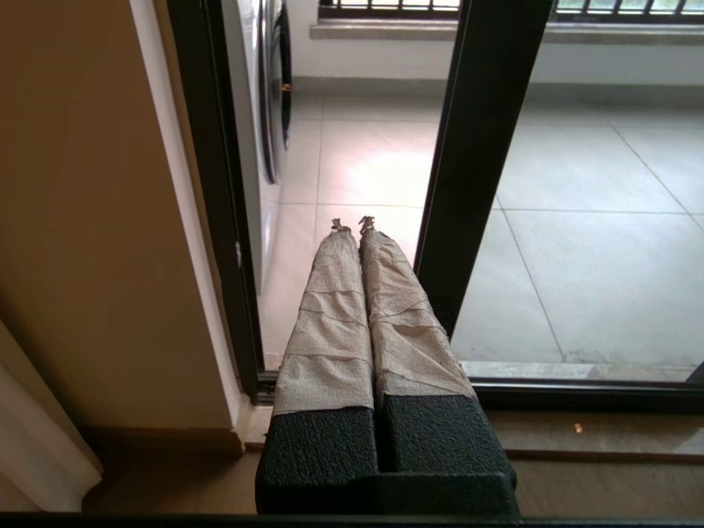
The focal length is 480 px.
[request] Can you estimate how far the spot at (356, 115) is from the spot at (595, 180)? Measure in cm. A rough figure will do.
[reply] approx 102 centimeters
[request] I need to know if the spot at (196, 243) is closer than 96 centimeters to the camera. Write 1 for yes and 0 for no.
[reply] 1
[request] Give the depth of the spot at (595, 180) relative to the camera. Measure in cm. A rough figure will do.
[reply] Around 191 centimeters.
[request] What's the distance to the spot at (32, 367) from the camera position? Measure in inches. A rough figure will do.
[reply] 41 inches or so.
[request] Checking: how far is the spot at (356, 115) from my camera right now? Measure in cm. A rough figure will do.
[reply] Around 216 centimeters.
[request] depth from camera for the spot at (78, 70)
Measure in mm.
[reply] Approximately 509 millimeters.
